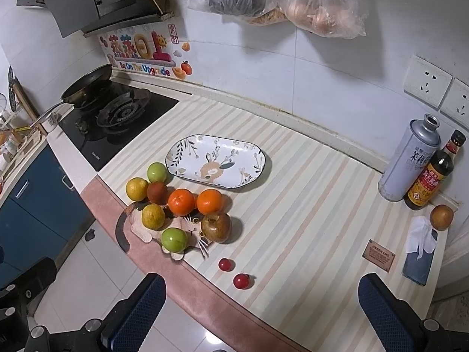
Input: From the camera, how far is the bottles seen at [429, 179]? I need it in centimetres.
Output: 41.9 cm.
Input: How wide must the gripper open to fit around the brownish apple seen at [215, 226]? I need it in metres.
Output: 0.064 m.
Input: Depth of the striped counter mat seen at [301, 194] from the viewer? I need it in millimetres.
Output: 547 mm.
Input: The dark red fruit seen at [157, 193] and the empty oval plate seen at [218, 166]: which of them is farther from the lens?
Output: The empty oval plate.
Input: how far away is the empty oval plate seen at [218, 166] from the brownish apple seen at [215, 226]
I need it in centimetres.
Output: 20.4 cm.
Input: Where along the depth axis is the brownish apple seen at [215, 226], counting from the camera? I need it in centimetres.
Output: 45.1 cm.
